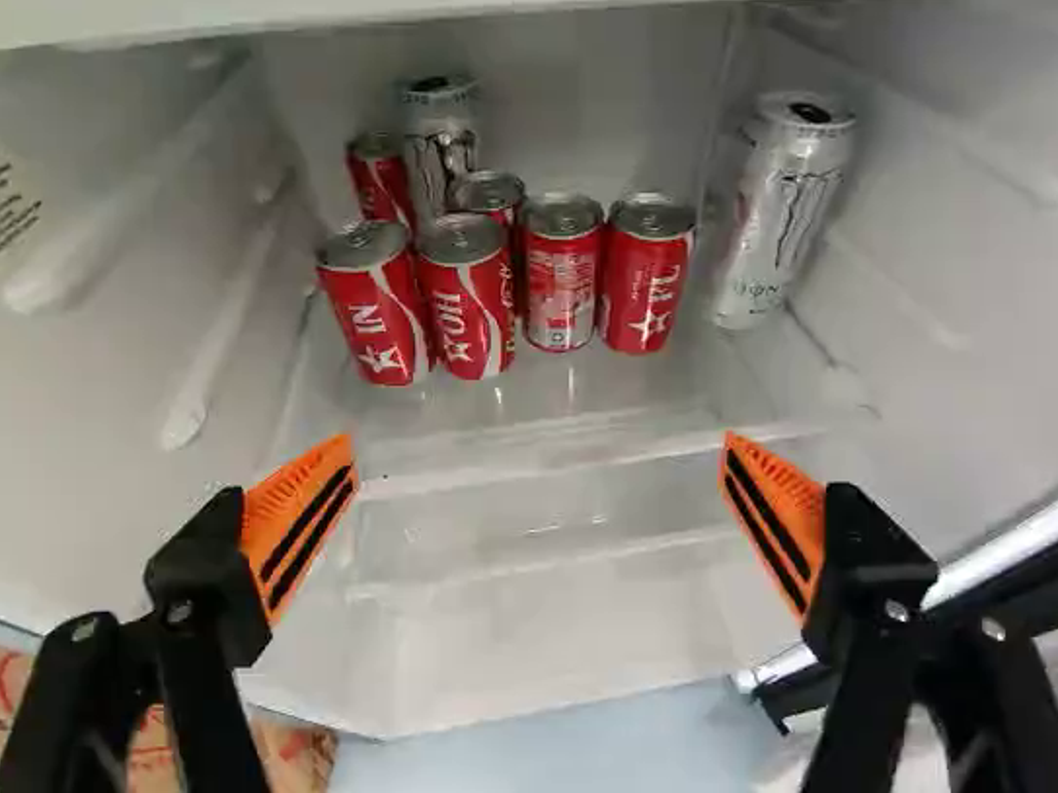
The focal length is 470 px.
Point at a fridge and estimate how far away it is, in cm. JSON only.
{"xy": [145, 57], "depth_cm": 21.9}
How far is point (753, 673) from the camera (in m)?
0.51
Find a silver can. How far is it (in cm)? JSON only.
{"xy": [797, 135], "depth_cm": 25.8}
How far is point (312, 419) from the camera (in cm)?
35.6
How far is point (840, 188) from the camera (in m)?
0.30
